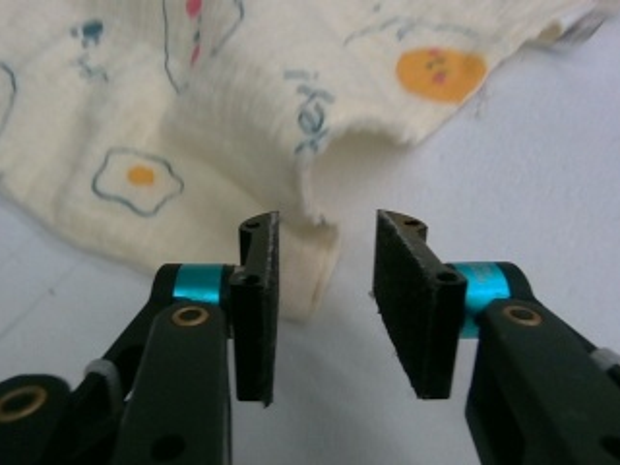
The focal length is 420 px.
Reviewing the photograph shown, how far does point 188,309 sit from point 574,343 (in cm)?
5.9

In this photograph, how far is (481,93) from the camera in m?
0.178

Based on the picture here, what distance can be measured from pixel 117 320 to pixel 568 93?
0.639 feet

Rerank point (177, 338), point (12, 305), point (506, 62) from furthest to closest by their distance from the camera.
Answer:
point (506, 62)
point (12, 305)
point (177, 338)

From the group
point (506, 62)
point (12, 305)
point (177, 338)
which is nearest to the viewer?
point (177, 338)

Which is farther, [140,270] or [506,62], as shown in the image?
[506,62]

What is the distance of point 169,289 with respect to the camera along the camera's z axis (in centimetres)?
7.6

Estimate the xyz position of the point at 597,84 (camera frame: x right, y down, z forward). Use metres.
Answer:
(0.122, -0.063, 0.185)

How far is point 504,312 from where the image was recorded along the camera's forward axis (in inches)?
2.75

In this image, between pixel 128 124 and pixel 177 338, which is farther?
pixel 128 124

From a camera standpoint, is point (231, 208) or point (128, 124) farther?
point (128, 124)

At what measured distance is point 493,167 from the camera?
160 mm

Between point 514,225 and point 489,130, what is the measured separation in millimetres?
42

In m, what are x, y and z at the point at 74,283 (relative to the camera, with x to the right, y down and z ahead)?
(-0.074, 0.016, 0.128)

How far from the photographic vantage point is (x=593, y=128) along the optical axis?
173 millimetres

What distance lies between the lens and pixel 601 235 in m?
0.149

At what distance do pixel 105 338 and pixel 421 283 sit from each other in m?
0.094

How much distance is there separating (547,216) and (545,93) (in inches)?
2.42

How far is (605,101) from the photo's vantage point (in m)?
0.180

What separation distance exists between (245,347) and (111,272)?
7.7 centimetres

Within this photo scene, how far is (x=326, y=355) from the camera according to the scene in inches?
4.86

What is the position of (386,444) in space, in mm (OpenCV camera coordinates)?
(20, 57, 113)

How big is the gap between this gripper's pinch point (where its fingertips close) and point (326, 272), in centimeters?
2.4

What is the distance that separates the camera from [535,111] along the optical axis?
17.5 centimetres

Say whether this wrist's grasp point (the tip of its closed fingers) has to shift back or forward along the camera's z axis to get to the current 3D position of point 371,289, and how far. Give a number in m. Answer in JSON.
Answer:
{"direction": "forward", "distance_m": 0.021}

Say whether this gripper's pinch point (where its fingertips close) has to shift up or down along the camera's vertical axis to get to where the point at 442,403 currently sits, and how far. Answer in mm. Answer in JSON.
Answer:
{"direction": "down", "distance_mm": 41}

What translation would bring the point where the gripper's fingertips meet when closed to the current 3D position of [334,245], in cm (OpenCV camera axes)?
(0.6, -0.2, 2.8)
